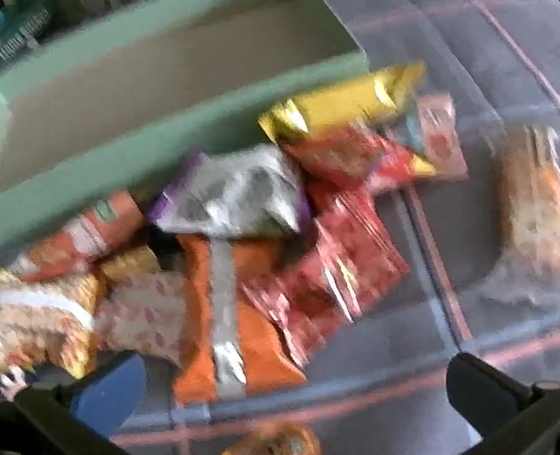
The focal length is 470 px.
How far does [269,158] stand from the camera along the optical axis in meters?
0.303

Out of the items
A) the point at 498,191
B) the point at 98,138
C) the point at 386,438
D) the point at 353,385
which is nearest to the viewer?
the point at 386,438

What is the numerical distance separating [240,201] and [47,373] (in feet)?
0.592

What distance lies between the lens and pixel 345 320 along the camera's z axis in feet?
0.848

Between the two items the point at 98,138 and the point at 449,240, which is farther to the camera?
the point at 98,138

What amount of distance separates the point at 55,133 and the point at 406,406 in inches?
16.70

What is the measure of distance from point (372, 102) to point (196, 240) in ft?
0.479

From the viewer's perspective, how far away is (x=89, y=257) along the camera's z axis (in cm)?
31.8

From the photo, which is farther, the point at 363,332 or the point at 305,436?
the point at 363,332

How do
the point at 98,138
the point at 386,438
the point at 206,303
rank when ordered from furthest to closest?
the point at 98,138
the point at 206,303
the point at 386,438

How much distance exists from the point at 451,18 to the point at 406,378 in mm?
355

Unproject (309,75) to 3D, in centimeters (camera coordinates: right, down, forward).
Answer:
(2.0, -11.0, 32.5)

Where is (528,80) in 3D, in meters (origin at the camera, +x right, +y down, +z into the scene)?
(0.208, -0.125, 0.341)

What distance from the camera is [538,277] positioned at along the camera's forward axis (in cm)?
24.4

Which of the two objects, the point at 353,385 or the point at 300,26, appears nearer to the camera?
the point at 353,385

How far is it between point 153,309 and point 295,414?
4.52 inches

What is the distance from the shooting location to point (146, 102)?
435 mm

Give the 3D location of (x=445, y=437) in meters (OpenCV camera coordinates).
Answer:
(0.083, 0.106, 0.209)

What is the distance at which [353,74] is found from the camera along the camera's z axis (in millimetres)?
329

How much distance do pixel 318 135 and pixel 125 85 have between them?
260 millimetres

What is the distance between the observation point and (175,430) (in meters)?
0.247

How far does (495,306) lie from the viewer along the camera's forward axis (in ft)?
0.792

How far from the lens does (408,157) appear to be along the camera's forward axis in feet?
0.931
